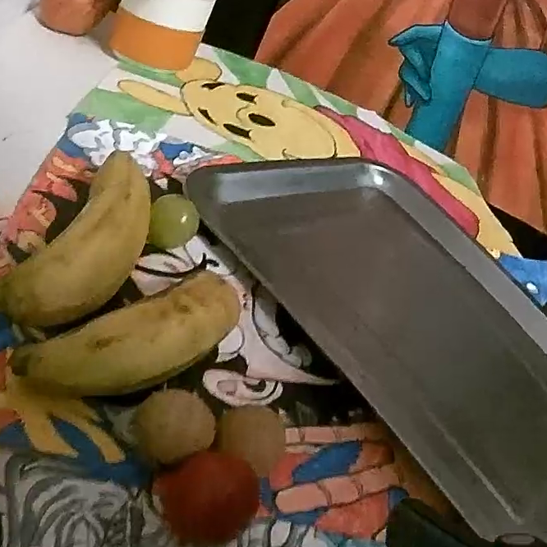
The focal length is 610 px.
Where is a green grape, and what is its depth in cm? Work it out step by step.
Pixel: (174, 221)
Endpoints: (170, 250), (178, 194)
Size in the image = sqrt((178 - 170)^2 + (250 - 194)^2) = 57 px
Real size ≈ 2.7 cm
Distance = focal length * real size / size in the image = 610 * 2.7 / 57 = 28.9 cm
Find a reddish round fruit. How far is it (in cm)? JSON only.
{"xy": [74, 2], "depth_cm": 45.4}
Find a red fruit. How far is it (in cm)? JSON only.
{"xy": [209, 498], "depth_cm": 17.6}
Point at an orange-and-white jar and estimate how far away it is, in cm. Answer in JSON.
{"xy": [168, 7], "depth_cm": 43.1}
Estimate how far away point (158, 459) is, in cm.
19.3
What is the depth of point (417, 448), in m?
0.235
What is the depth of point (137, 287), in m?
0.265
